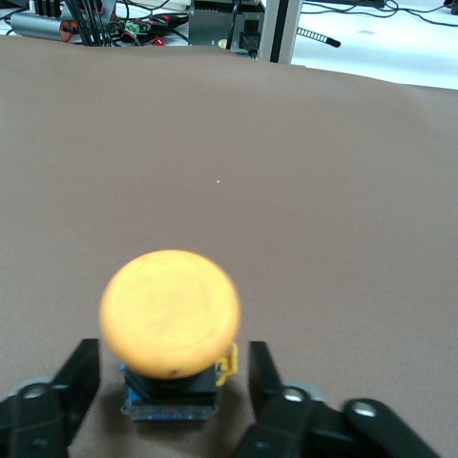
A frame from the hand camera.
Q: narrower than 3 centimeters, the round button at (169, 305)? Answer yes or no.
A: No
